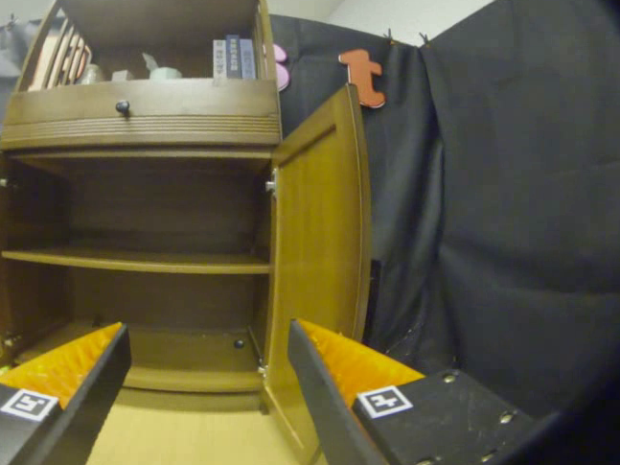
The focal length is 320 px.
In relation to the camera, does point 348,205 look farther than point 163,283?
No

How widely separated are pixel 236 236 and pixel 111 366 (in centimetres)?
71.4

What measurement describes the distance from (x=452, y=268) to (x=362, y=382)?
103.2cm

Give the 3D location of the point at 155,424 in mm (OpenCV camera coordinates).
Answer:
(-246, 437, 433)

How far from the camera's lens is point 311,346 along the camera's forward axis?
136mm

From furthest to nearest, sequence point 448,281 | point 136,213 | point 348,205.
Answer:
1. point 448,281
2. point 136,213
3. point 348,205

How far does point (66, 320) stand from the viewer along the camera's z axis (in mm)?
620

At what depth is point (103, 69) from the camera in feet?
2.354

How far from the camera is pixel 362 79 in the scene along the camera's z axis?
3.447ft

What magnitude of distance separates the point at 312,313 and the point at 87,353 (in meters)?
0.286

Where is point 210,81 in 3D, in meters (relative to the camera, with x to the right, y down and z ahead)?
(-0.171, -0.323, 0.492)

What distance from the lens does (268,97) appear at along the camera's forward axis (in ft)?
1.727

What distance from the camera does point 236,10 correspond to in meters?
0.681

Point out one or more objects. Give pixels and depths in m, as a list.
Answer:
- inner shelf (135, 262): 0.480 m
- cabinet (140, 126): 0.444 m

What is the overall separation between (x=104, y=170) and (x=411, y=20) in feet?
5.741

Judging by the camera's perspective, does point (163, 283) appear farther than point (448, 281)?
No

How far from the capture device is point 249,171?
0.656 m

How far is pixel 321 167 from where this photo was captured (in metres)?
0.339
